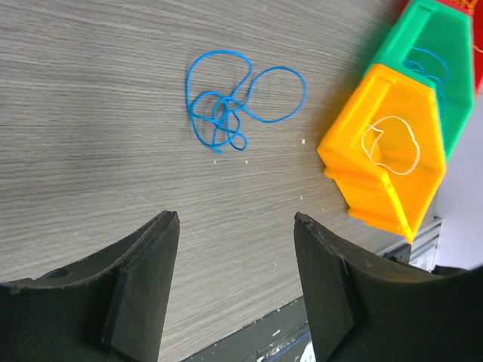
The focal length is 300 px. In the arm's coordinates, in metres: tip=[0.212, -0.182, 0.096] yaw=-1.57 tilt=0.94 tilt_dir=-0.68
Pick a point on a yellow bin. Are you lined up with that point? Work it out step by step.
Yellow bin: at (389, 118)
Where the gripper would land, going straight down: (158, 189)
Gap right in the image ~ 0.283 m
Gap up in the image ~ 0.053 m
Image right, in the arm's axes = (cos(yaw), sin(yaw)) = (cos(-1.57), sin(-1.57)) = (0.001, -1.000)
Image up, in the arm's axes = (-sin(yaw), cos(yaw)) = (1.000, 0.001)
Move = gap right * image right + gap up * image up = 0.283 * (0.001, -1.000) + 0.053 * (1.000, 0.001) = (0.053, -0.283) m
New position = tip + move = (0.212, -0.182) + (0.053, -0.283) = (0.265, -0.465) m
Distance to move = sqrt(0.053**2 + (-0.283)**2) = 0.288 m
Lined up (within 0.02 m)? 0.288 >= 0.02, so no
